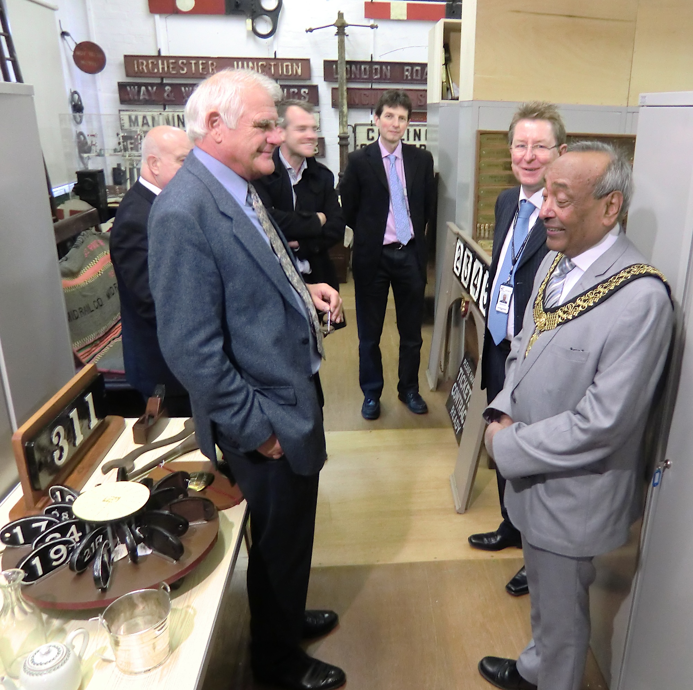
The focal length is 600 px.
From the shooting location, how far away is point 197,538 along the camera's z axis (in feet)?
4.73

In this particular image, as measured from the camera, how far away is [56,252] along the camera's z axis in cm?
219

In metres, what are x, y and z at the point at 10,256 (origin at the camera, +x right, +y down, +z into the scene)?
(-1.05, -0.27, 1.88)

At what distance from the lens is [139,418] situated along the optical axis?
2.01 meters

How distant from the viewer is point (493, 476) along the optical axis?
10.7 ft

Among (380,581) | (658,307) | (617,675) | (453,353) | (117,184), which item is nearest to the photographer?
(658,307)

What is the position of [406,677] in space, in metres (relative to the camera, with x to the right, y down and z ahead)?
(0.21, 1.14, 2.07)

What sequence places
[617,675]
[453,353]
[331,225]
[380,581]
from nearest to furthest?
[617,675] < [380,581] < [331,225] < [453,353]

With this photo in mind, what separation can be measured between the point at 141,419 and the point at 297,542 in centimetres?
65

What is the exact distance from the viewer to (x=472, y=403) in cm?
295

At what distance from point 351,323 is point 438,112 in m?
2.10

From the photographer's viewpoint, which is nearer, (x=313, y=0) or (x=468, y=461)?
(x=468, y=461)

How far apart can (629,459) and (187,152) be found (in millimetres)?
1964

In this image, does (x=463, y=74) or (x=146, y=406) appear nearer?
(x=146, y=406)

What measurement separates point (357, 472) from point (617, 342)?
213cm

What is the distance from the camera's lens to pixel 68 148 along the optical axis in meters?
6.32

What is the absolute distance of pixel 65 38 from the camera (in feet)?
21.7

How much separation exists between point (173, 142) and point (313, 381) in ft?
4.02

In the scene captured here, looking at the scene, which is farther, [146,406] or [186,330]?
[146,406]

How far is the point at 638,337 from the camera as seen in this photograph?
1358mm

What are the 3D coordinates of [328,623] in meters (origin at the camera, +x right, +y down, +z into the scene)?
(-0.07, 1.03, 2.25)

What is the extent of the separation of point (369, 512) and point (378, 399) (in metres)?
1.11

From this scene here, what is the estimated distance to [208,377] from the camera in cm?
146
